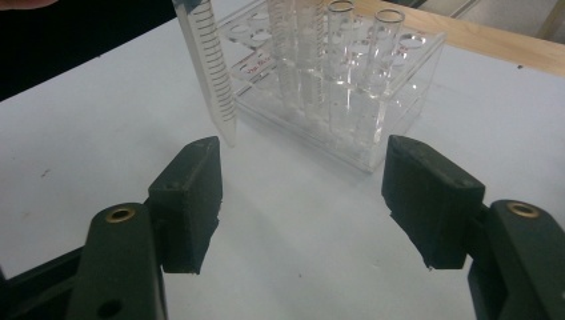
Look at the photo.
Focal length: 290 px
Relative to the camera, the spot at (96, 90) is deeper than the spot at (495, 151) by 103 mm.
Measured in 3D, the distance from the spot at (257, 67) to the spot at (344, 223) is 155 mm.
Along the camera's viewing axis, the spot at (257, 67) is 260 mm out.
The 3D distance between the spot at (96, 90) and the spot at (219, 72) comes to 244 mm.
